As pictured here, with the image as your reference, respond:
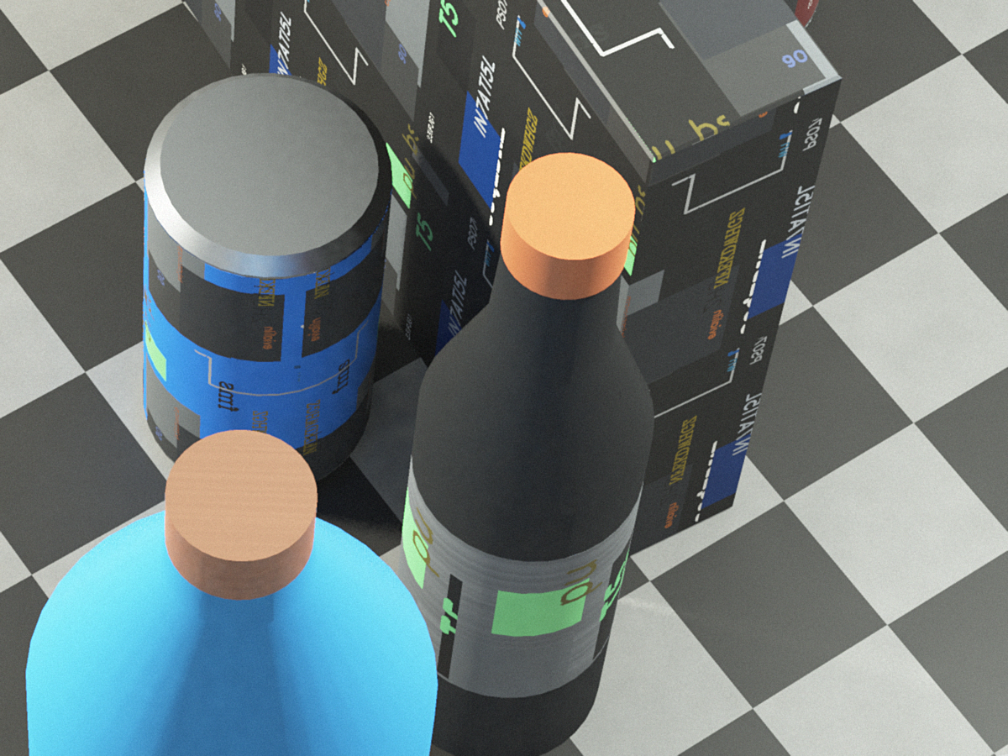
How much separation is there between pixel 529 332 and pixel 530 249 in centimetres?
3.3

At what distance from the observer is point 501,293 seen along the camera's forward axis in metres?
0.955

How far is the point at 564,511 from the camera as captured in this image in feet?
3.270

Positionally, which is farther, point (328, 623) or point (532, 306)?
point (532, 306)

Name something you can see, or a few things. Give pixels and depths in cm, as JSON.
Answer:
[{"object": "can", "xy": [264, 266], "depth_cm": 105.1}]

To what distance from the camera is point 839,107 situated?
124.2 centimetres

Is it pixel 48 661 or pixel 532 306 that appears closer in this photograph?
pixel 48 661

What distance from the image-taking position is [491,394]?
979 mm

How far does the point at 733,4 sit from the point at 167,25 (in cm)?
29.4

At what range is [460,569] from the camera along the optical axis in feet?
3.376

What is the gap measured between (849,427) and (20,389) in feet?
0.796

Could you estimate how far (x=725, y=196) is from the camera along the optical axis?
100.1cm

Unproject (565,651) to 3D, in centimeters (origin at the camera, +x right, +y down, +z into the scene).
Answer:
(1.6, 7.2, 106.5)

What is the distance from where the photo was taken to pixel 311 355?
1.090 metres

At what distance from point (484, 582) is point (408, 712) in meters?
0.181

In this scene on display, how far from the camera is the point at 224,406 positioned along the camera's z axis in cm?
110.9

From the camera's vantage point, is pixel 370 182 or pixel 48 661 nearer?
pixel 48 661

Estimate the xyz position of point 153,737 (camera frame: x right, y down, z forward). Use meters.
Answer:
(-0.072, 0.074, 0.824)
